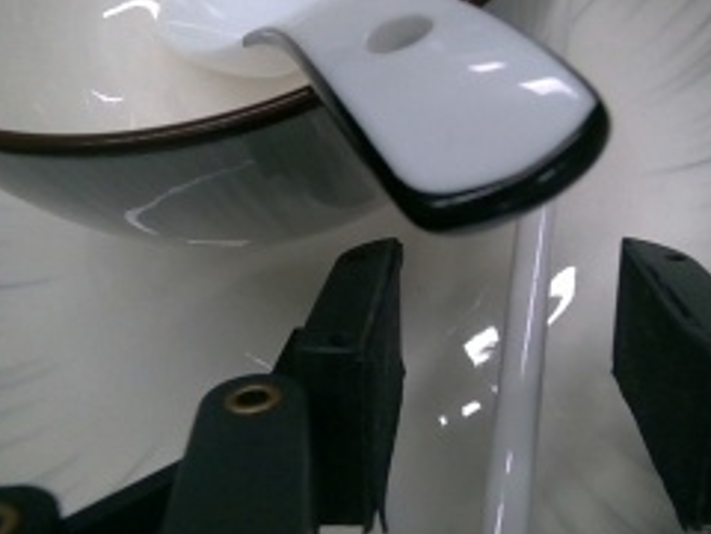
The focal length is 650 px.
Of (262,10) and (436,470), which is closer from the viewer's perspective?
(436,470)

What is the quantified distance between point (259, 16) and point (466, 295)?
72mm

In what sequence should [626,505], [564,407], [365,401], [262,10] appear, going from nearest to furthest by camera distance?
[365,401]
[626,505]
[564,407]
[262,10]

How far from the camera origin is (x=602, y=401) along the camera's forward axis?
112 mm

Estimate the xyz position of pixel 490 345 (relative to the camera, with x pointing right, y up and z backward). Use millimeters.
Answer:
(26, -15, -122)

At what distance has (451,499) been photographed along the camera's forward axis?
0.367 ft

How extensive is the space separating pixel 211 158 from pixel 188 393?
70 mm

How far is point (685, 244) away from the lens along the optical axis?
0.118m

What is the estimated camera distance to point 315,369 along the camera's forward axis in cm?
7.1

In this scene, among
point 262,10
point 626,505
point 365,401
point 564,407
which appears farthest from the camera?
point 262,10

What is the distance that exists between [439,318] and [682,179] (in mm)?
57

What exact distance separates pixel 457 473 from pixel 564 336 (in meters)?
0.032

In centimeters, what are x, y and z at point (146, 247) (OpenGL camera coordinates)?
(-4.4, 0.4, -14.6)

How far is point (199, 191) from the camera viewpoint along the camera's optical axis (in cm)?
8.0

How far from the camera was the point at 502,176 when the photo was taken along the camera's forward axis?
0.142 ft

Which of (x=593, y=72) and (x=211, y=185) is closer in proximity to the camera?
(x=211, y=185)

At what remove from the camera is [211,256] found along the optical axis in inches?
5.61

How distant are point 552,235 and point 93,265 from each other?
9.7 cm

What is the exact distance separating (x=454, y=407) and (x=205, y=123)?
0.239 feet

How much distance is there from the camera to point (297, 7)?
135 mm

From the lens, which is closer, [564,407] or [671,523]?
[671,523]

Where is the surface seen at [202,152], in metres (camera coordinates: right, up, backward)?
(-0.016, 0.012, -0.072)

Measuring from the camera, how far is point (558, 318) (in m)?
0.121
